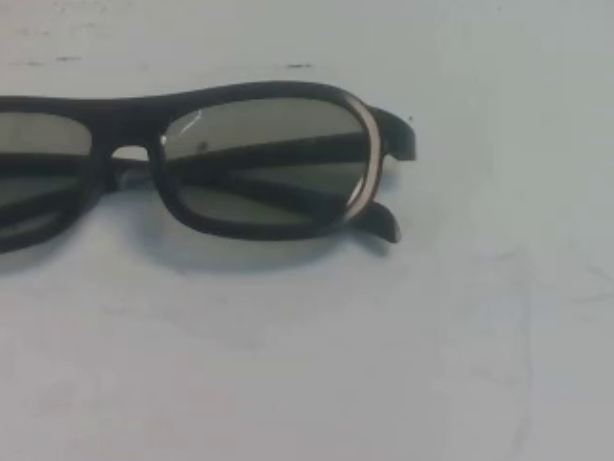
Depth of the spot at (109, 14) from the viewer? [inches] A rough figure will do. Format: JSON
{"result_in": 16}
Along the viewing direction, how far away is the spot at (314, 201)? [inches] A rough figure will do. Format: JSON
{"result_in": 13}
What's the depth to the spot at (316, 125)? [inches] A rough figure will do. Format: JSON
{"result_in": 13}
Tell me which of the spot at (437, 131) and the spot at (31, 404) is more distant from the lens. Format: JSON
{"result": "spot at (437, 131)"}
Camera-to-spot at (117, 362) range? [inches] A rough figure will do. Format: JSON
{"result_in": 12}
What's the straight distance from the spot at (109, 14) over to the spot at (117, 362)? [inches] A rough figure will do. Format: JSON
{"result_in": 6}
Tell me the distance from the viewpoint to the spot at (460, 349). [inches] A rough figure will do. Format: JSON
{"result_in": 11}
